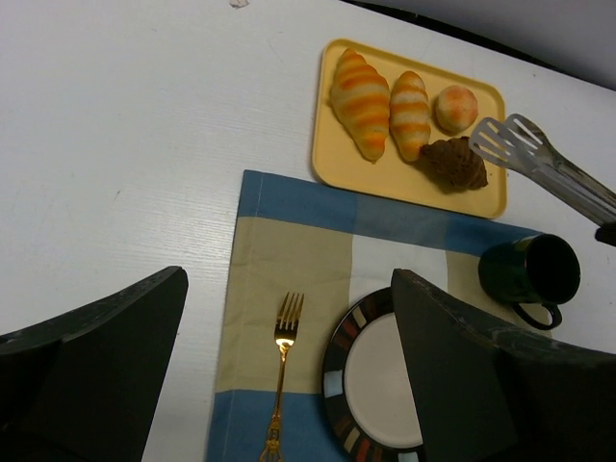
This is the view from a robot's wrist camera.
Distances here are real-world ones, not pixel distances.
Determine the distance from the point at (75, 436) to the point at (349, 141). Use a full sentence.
The point at (349, 141) lies at a distance from the point at (75, 436) of about 477 mm.
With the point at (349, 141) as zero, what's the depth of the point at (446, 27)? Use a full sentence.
Depth-wise, the point at (446, 27) exceeds the point at (349, 141) by 104 mm.
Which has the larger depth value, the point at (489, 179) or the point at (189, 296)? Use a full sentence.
Looking at the point at (489, 179) and the point at (189, 296), the one further back is the point at (489, 179).
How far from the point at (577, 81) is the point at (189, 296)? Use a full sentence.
The segment joining the point at (189, 296) and the point at (577, 81) has a length of 758 mm.
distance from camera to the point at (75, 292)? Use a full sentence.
In this image, the depth of the point at (75, 292) is roughly 387 mm.
